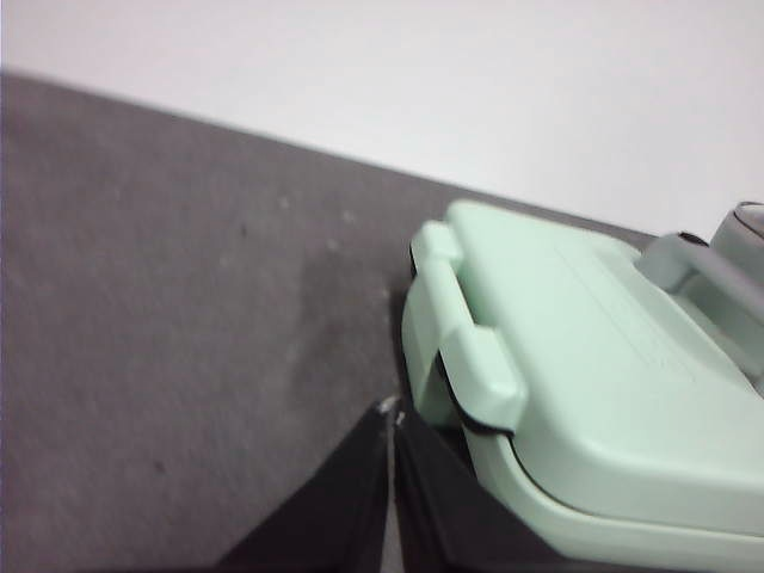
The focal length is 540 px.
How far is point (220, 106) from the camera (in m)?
0.661
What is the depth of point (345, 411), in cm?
30.7
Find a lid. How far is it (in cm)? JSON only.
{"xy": [638, 426], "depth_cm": 22.3}
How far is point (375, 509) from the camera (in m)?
0.096
